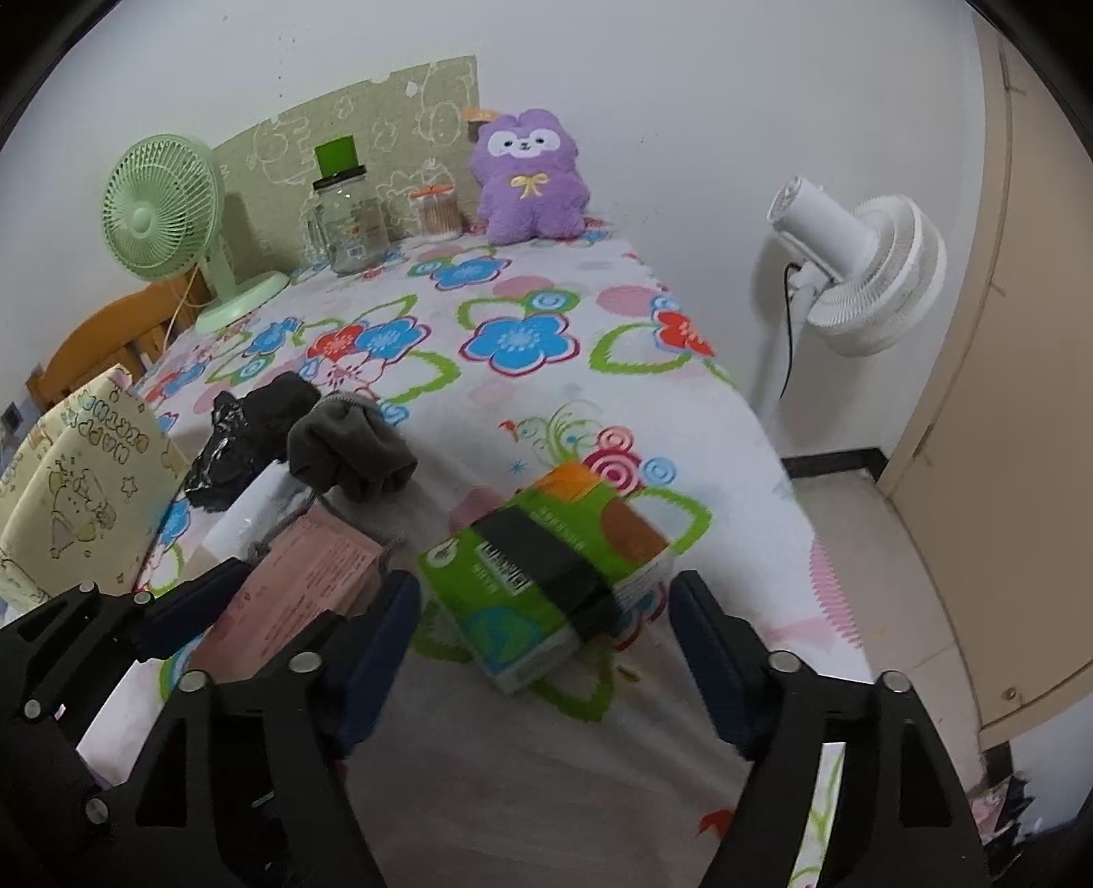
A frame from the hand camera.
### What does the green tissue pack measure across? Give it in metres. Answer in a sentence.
The green tissue pack has a width of 0.069 m.

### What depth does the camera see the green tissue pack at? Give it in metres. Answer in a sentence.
The distance between the lens and the green tissue pack is 0.128 m.

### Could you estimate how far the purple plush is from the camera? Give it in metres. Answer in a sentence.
The purple plush has a depth from the camera of 0.407 m.

